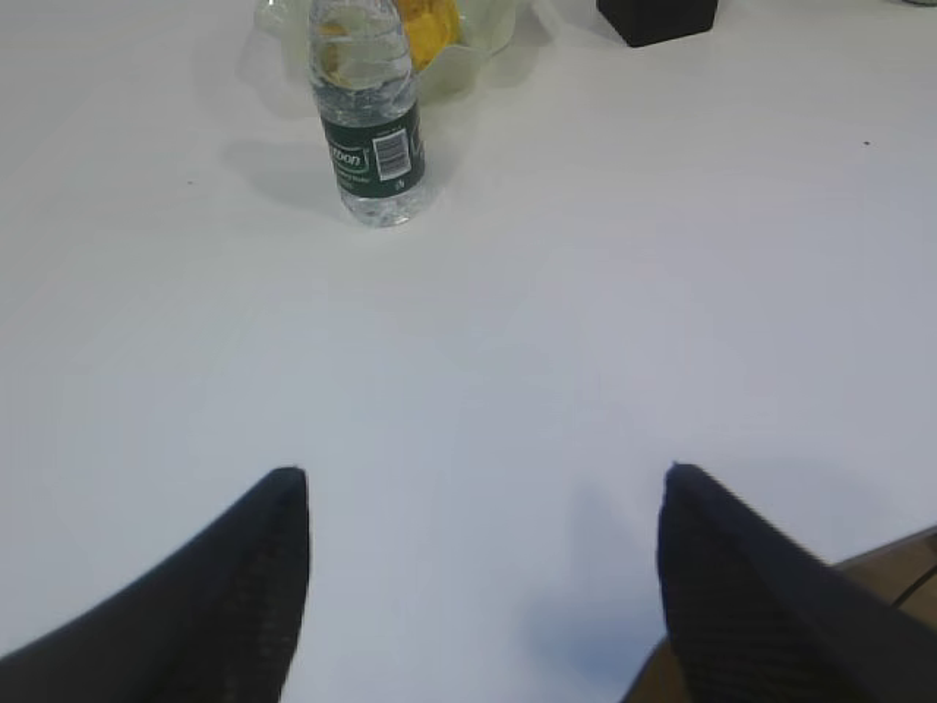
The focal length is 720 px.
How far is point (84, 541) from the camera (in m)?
0.355
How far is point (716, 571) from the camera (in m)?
0.095
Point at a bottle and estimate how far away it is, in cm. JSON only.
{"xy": [362, 72], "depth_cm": 38.8}
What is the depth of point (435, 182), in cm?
50.2
